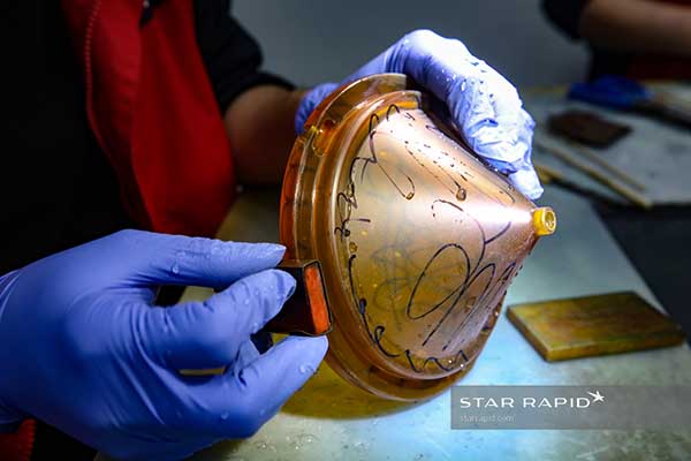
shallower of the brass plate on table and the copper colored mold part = copper colored mold part
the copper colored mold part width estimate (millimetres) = 189
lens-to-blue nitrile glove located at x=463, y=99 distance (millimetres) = 608
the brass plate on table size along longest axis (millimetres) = 119
